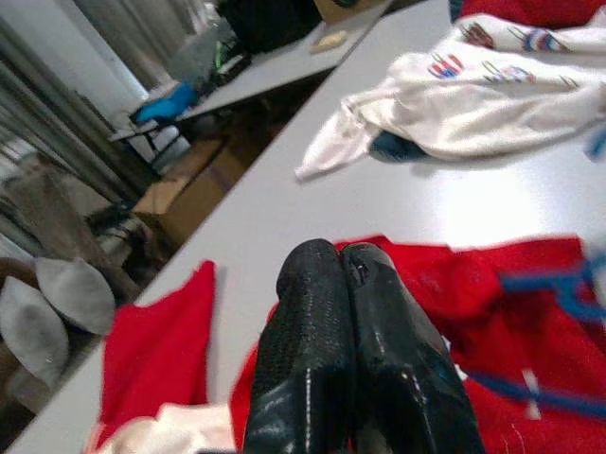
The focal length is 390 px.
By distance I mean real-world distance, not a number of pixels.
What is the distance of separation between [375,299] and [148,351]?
425 mm

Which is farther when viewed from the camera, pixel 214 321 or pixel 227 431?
pixel 214 321

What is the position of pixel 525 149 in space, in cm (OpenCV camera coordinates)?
(22.1, -7.8, 38.9)

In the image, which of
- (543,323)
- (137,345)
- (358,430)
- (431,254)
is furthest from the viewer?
(137,345)

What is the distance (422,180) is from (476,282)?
0.715 feet

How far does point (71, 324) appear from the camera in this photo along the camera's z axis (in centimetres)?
107.0

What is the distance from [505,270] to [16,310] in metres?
1.144

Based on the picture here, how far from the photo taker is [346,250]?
0.087m

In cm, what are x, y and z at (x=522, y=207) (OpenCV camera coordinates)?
(19.2, -1.7, 34.4)

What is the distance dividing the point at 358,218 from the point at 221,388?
231mm

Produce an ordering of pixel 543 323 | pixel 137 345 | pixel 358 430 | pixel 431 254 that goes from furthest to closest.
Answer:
pixel 137 345 > pixel 431 254 > pixel 543 323 > pixel 358 430

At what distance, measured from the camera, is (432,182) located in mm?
431

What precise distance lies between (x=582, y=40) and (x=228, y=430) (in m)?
0.478

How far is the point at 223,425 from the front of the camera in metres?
0.257

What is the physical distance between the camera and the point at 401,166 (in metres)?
0.482

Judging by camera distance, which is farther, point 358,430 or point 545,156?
point 545,156

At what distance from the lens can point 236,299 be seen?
1.521 feet

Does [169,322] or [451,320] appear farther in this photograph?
[169,322]

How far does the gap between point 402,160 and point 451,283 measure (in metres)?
0.267

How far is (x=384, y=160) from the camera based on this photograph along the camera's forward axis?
1.672ft

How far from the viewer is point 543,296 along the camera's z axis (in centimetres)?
24.1

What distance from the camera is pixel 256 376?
6.1cm

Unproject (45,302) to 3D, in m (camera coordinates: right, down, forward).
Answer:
(-0.719, 0.209, 1.065)
